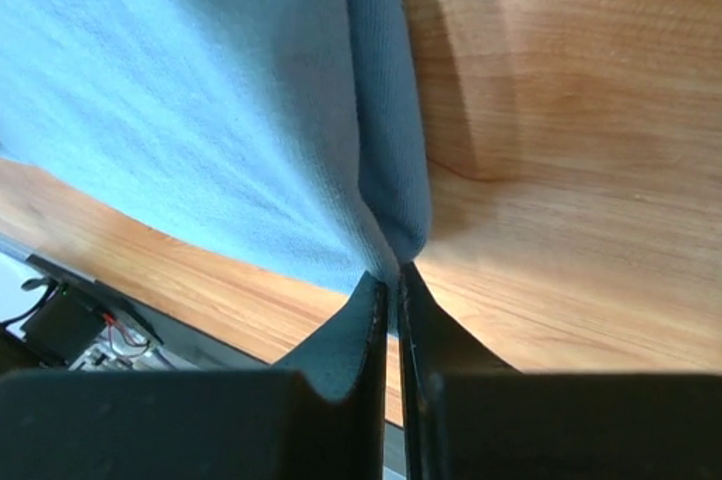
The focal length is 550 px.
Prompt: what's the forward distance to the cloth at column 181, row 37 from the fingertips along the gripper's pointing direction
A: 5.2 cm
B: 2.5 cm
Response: B

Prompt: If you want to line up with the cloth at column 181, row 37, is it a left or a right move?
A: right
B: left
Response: B

